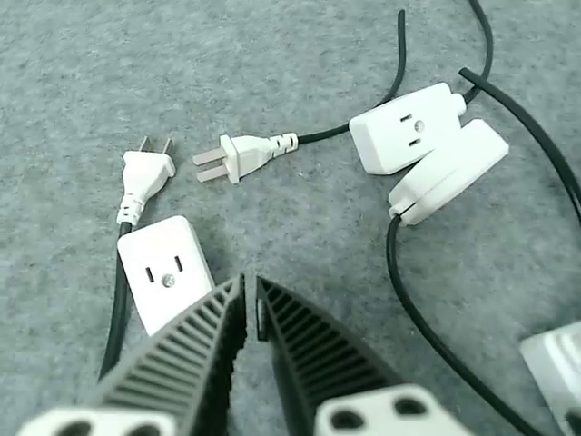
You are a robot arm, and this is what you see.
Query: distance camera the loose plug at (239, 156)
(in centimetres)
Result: 19.4 cm
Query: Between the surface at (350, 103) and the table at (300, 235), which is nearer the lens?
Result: the table at (300, 235)
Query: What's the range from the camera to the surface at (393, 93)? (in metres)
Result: 0.229 m
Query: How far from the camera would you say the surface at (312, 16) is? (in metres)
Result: 0.264 m
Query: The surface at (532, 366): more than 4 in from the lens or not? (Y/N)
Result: Y
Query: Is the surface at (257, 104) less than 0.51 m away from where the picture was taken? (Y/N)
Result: Y
